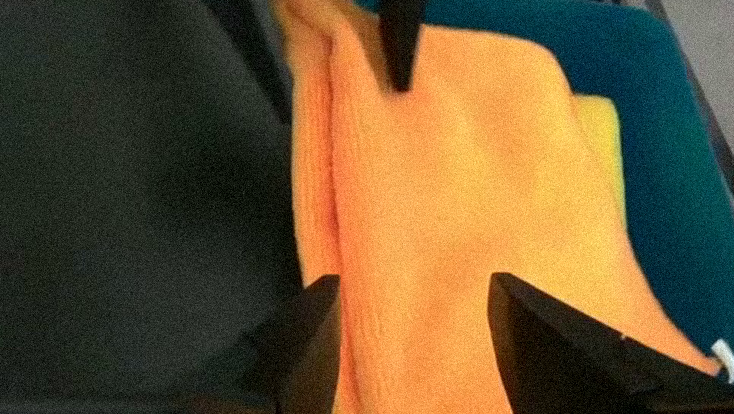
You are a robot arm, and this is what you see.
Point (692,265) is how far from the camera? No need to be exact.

0.23m

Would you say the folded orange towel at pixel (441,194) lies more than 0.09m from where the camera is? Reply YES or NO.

YES

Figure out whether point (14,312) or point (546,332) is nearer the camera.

point (546,332)

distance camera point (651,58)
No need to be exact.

0.26m

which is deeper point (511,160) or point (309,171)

point (511,160)

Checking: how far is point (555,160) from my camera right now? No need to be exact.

0.20m

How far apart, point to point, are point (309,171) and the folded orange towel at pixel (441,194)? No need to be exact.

0.05m

